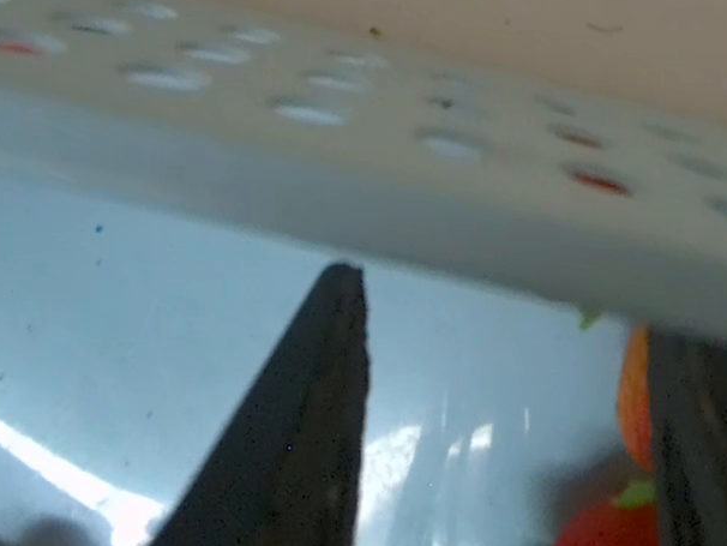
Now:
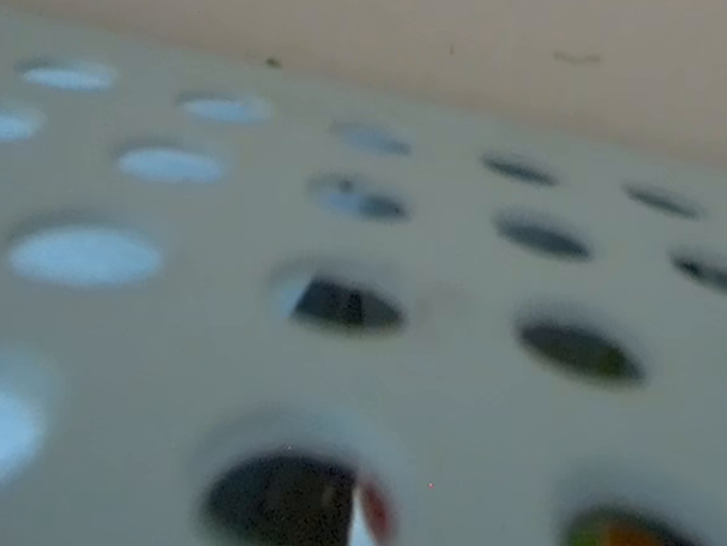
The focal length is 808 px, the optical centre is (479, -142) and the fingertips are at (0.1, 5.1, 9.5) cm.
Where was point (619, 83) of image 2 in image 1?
[641, 55]
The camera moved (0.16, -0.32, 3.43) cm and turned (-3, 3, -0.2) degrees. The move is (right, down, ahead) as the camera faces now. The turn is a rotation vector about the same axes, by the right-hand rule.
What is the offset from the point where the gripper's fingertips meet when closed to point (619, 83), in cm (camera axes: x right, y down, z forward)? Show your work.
Match in image 1: (641, 55)
Lens distortion: small
With the camera's turn undone = (641, 55) rotated by (3, -3, 0.2) degrees = (595, 10)
Disparity in y = 10 - 83 = -73 px
Pixels from centre = 10 - (-142) = 152 px
Depth = (focal length * move down - pixels from centre * move ahead) / disparity = (808 * (-0.32) - 152 * 3.43) / (-73) = (-258.56 - 521.36) / (-73) = -779.92 / (-73) = 10.7 cm
Right of the camera ≈ 1.9 cm
Down from the camera ≈ 2.8 cm
From the fingertips = (right, down, depth) - fingertips = (1.9, 2.8, 10.7) - (0.1, 5.1, 9.5) = (1.8, -2.3, 1.2) cm
If I closed now, would that point be between the fingertips? no
